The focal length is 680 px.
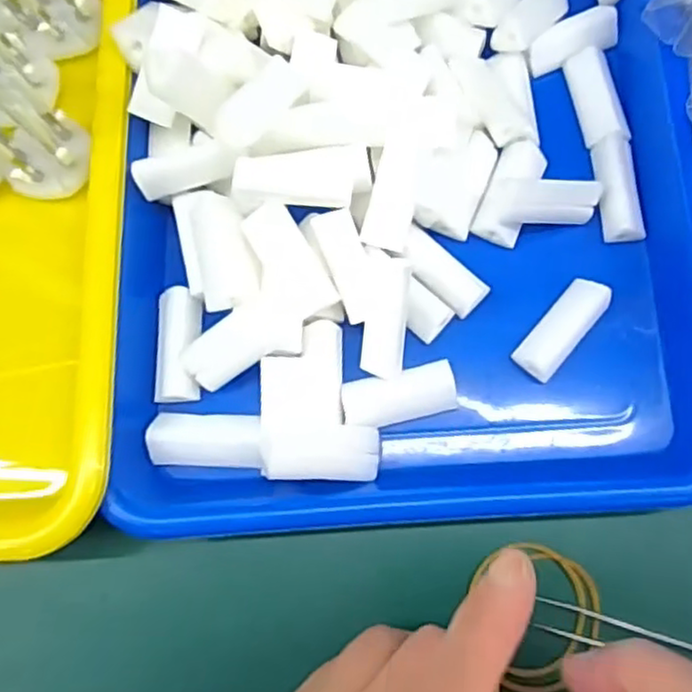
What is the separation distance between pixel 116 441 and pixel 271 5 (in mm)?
193

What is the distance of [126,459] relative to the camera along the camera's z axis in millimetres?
266

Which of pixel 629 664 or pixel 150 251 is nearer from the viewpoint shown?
pixel 629 664

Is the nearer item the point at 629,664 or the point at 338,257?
the point at 629,664

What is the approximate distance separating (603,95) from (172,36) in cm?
18.8

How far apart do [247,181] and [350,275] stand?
54 millimetres

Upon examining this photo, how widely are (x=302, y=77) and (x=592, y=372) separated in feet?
0.570

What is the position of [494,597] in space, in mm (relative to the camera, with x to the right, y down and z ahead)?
(37, 62, 165)

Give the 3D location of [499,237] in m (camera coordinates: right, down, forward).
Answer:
(0.067, -0.047, 0.288)

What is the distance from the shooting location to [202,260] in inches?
11.03

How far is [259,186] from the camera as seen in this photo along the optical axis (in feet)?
0.884

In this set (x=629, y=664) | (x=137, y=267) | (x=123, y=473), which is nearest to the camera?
(x=629, y=664)

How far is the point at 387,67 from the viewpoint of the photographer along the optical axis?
0.296m

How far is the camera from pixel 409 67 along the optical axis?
0.981ft

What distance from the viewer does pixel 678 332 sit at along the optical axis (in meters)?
0.269

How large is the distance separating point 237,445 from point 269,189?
10.2 centimetres

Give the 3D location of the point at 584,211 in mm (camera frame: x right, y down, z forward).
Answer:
(105, -59, 287)

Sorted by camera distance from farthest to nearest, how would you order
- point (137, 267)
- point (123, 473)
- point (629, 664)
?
point (137, 267) > point (123, 473) > point (629, 664)

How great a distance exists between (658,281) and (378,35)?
0.537ft

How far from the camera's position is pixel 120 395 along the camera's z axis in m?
0.269

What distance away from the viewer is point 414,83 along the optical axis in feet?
0.977

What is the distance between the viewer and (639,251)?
0.287m

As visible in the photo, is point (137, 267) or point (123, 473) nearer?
point (123, 473)
